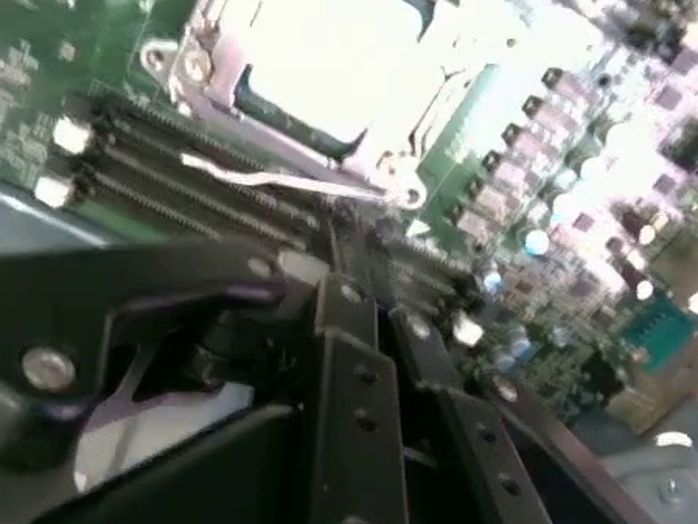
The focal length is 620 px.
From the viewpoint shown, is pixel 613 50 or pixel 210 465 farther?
pixel 613 50

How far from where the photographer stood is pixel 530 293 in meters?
0.235

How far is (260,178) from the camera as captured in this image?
204 millimetres

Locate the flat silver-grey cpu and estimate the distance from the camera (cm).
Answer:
(341, 39), 18.3 cm

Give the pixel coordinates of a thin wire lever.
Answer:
(269, 176)

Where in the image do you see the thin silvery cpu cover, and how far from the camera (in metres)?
(210, 6), 0.179 metres

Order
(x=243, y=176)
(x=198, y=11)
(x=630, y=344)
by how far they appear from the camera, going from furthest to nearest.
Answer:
(x=630, y=344)
(x=243, y=176)
(x=198, y=11)

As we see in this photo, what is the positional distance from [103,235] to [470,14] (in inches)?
5.48

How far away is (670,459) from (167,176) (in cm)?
18.9

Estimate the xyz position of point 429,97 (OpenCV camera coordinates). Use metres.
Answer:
(0.024, -0.050, 0.194)

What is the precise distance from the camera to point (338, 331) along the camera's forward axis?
10.2cm

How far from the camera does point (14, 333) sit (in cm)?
6.9

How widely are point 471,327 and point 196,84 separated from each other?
0.122 meters

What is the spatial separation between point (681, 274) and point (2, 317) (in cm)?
21.3

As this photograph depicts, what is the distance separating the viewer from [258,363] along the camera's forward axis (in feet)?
0.354

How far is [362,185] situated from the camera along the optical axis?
8.27 inches

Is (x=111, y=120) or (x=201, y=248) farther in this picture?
(x=111, y=120)

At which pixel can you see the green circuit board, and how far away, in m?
[6,13], 0.181 m

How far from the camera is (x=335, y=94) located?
0.190m

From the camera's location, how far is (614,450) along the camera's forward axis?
22.8 centimetres

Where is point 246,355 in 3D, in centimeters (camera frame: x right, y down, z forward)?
(-1.8, 1.6, 10.6)
